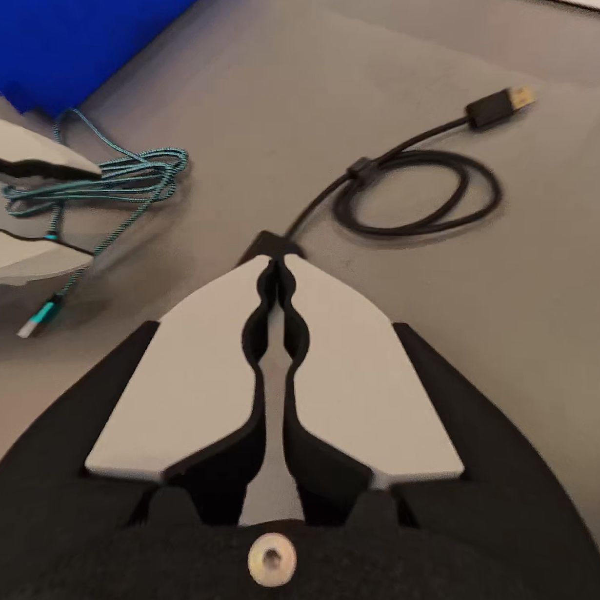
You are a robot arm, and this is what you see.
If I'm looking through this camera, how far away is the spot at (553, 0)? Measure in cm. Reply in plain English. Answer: The camera sees the spot at (553, 0) at a depth of 27.7cm.
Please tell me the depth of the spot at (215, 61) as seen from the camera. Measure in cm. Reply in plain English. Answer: The spot at (215, 61) sits 33.8cm from the camera.
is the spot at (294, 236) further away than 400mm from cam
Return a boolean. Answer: False
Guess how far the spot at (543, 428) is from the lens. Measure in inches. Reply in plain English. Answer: The spot at (543, 428) is at a depth of 7.2in.
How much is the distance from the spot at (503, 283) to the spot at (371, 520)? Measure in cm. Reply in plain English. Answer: A string stretched from the spot at (503, 283) to the spot at (371, 520) would measure 18.4cm.
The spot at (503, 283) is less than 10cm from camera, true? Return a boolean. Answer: False
